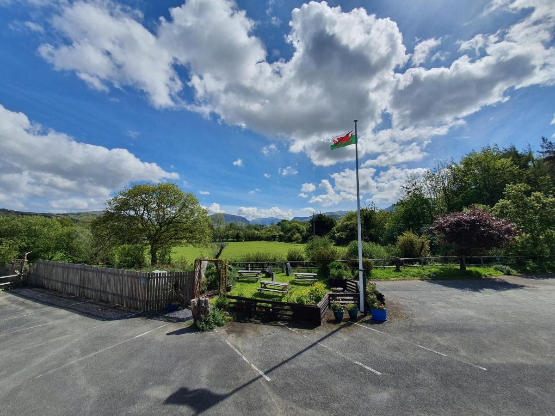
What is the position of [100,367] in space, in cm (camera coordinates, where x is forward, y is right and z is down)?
(589, -476, 429)

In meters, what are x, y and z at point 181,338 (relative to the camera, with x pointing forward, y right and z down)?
(7.56, -3.32, 4.50)

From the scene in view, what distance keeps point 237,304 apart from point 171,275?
352 centimetres

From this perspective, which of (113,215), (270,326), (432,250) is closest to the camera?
(270,326)

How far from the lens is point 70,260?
20.2 m

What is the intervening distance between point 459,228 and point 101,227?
96.5 ft

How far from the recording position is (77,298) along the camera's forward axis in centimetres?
1259

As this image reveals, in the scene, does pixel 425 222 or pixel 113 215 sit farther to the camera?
pixel 425 222

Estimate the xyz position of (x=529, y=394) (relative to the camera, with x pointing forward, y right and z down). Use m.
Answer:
(4.72, 5.43, 4.02)

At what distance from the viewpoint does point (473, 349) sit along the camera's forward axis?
263 inches

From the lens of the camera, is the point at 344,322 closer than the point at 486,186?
Yes

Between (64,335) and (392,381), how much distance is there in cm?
1083

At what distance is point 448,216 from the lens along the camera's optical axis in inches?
742

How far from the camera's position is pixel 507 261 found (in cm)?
2014

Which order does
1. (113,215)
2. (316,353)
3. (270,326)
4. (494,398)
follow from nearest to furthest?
(494,398), (316,353), (270,326), (113,215)

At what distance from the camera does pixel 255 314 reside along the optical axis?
9.50 metres

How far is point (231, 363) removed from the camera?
6.05m

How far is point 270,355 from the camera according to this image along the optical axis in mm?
6465

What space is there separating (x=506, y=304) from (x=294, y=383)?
1216cm

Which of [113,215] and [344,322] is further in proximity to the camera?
[113,215]

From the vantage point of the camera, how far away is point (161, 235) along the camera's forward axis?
20.5m

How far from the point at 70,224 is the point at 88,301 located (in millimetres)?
39912

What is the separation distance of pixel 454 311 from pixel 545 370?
4.40 meters
